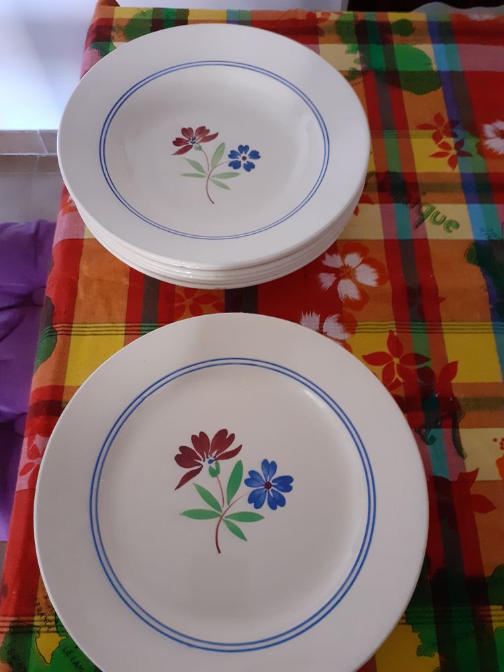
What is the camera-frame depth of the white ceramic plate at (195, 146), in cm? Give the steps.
Edge pixels: (58, 146), (369, 146)
Actual size across the line of sight: about 24.6 cm
Apparent size = 369 - 58 = 311 px
Focal length: about 520 px
Distance = focal length * actual size / apparent size = 520 * 24.6 / 311 = 41.1 cm
